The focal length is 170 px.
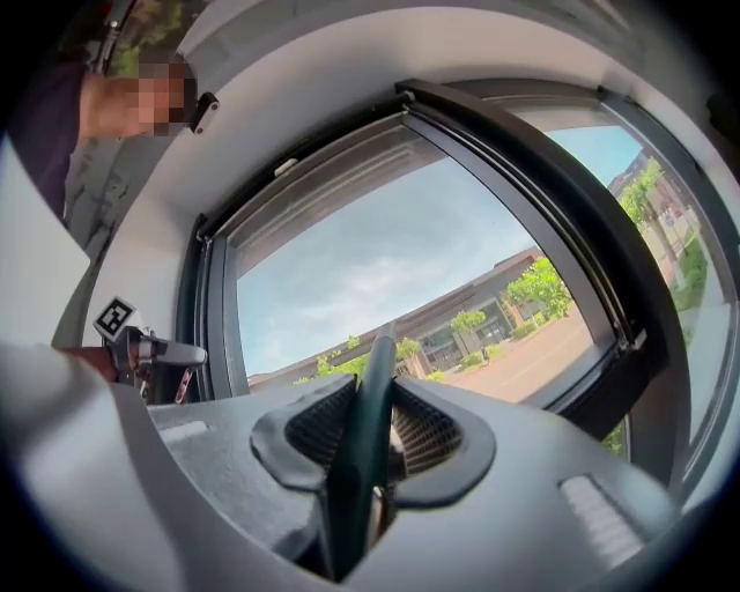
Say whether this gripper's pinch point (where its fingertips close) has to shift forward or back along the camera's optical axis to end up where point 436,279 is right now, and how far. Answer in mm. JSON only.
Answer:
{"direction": "forward", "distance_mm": 194}

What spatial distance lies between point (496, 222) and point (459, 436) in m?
0.347

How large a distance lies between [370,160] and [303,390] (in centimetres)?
56.3

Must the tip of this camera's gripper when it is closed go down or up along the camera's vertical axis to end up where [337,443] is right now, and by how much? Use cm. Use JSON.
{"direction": "down", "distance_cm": 2.5}

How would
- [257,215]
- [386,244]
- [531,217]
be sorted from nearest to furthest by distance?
[531,217] → [386,244] → [257,215]

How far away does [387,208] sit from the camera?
37.7 cm

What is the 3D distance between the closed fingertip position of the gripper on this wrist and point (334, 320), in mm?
256

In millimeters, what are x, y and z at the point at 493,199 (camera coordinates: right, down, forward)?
(228, -190, 279)

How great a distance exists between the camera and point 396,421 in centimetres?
9.2

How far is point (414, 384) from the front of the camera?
0.289 ft

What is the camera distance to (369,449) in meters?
0.067

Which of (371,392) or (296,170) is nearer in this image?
(371,392)

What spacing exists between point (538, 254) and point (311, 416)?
0.349 meters

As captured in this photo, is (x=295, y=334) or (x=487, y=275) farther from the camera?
(x=295, y=334)

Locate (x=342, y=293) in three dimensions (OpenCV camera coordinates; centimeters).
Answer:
(-6.6, -1.0, 36.3)

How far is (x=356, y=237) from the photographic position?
38.7 cm

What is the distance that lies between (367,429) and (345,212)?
44.8 centimetres

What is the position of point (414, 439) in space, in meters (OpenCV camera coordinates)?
(0.020, 0.073, 0.075)

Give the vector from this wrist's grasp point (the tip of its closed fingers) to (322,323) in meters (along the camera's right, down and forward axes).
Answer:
(-0.103, -0.001, 0.253)

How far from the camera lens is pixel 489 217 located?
279 mm

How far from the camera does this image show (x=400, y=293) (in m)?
0.319

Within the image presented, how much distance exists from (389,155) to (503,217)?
1.137ft

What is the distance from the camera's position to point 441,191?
1.103 feet

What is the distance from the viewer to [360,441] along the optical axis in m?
0.071

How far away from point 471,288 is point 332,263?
0.290 m

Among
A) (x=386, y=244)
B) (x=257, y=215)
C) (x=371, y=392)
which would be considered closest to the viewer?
(x=371, y=392)

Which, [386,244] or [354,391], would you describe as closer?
[354,391]
